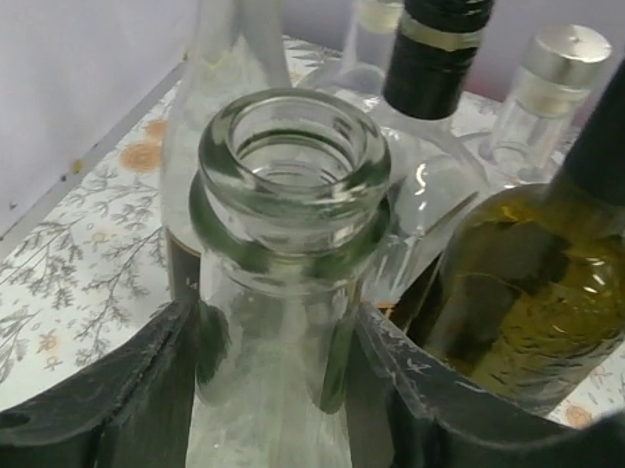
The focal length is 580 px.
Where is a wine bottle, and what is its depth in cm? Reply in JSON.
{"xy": [519, 308], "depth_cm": 20.5}
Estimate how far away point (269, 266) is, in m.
0.107
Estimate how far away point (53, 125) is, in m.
0.472
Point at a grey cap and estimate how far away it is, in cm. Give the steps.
Location: (570, 50)
Endpoints: (532, 40), (602, 68)
Apparent span = √((602 − 532)² + (68 − 40)²) = 75 px
Physical span ≈ 3.1 cm
Depth = focal length × physical span / apparent span = 580 × 3.1 / 75 = 24.0 cm
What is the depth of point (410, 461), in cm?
7.6
